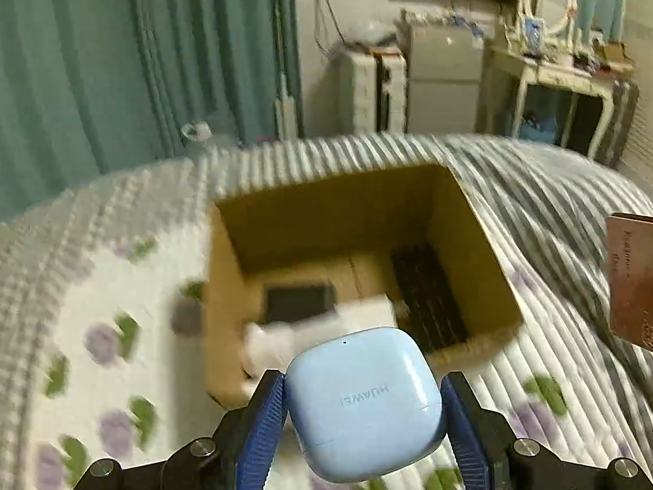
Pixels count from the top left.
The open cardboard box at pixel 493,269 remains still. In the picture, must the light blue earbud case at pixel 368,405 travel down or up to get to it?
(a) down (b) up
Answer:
b
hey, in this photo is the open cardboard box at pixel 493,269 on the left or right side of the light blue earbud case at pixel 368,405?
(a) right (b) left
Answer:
a
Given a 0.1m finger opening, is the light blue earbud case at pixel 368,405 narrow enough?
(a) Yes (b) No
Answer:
a
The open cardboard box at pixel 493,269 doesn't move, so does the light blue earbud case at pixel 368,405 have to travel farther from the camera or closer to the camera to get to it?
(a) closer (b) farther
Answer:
b
